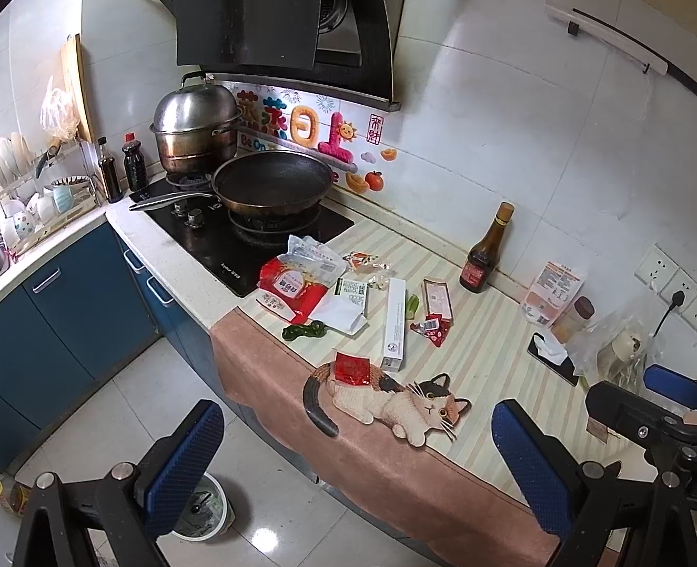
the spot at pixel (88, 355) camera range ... 103.3 cm
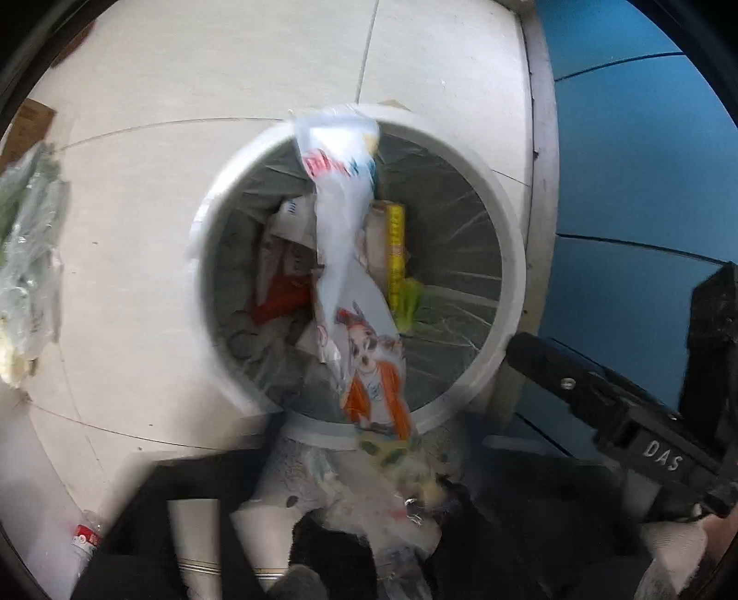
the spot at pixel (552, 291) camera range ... 42.0 cm
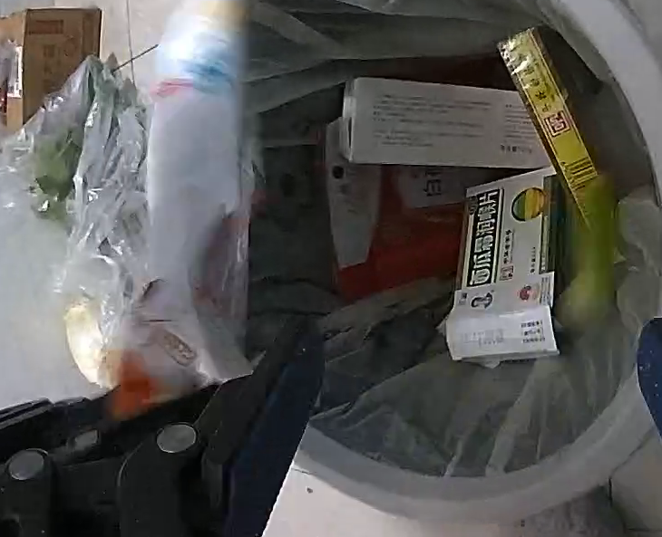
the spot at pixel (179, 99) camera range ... 21.5 cm
